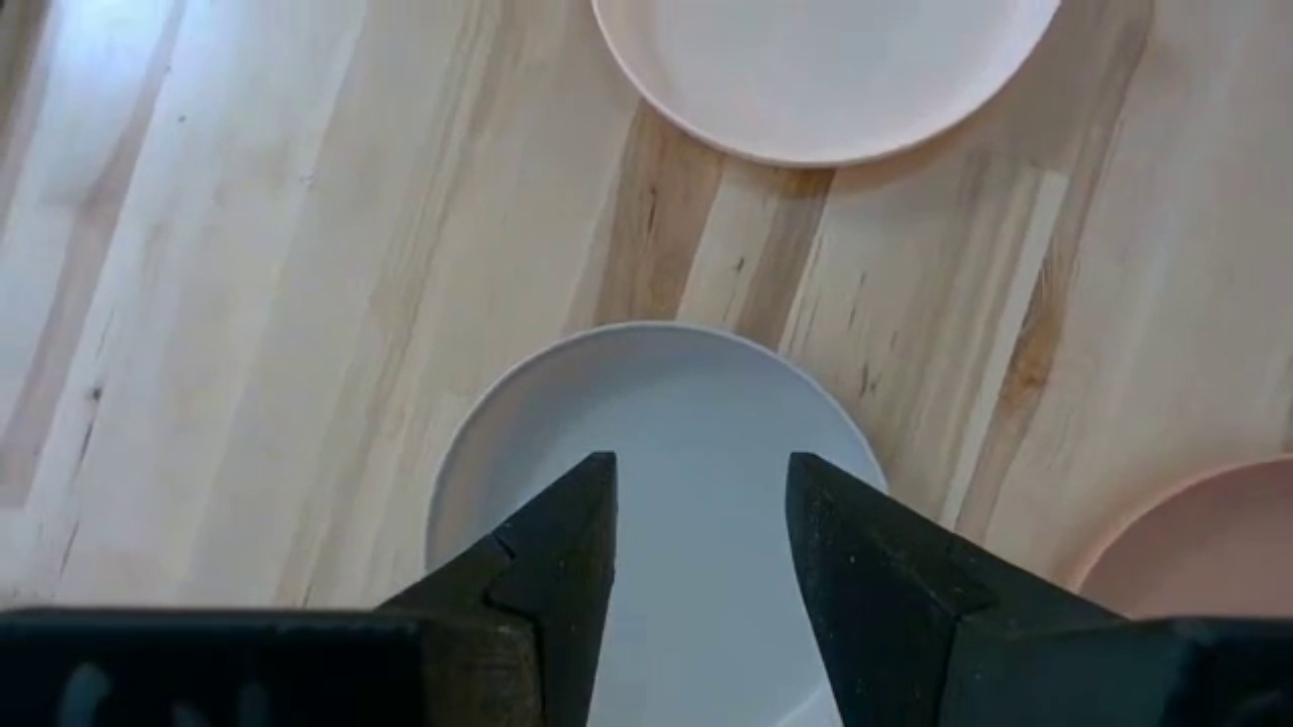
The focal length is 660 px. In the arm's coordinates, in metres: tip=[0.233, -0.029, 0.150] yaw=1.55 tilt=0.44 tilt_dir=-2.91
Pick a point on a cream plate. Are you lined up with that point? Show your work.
Cream plate: pixel (667, 423)
Spot straight below the gripper: (725, 445)
Gap right in the image ≈ -0.024 m
Gap up in the image ≈ 0.009 m
Image right, in the arm's axes = (cos(yaw), sin(yaw)) = (cos(1.55), sin(1.55)) = (0.021, 1.000)
Image up, in the arm's axes = (-sin(yaw), cos(yaw)) = (-1.000, 0.021)
Move = gap right × image right + gap up × image up = -0.024 × (0.021, 1.000) + 0.009 × (-1.000, 0.021) = (-0.010, -0.024) m
Goal = tip + move = (0.233, -0.029) + (-0.010, -0.024) = (0.223, -0.053) m
Distance to move = √((-0.010)² + (-0.024)²) = 0.026 m
Lined up (within 0.02 m)? 0.026 ≥ 0.02, so no
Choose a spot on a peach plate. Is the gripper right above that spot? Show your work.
Peach plate: pixel (829, 73)
Spot straight below the gripper: (725, 445)
Gap right in the image ≈ 0.045 m
Gap up in the image ≈ 0.153 m
Image right, in the arm's axes = (cos(yaw), sin(yaw)) = (cos(1.55), sin(1.55)) = (0.021, 1.000)
Image up, in the arm's axes = (-sin(yaw), cos(yaw)) = (-1.000, 0.021)
Move = gap right × image right + gap up × image up = 0.045 × (0.021, 1.000) + 0.153 × (-1.000, 0.021) = (-0.152, 0.048) m
Goal = tip + move = (0.233, -0.029) + (-0.152, 0.048) = (0.081, 0.019) m
Distance to move = √((-0.152)² + 0.048²) = 0.159 m
Lined up (within 0.02 m)? 0.159 ≥ 0.02, so no
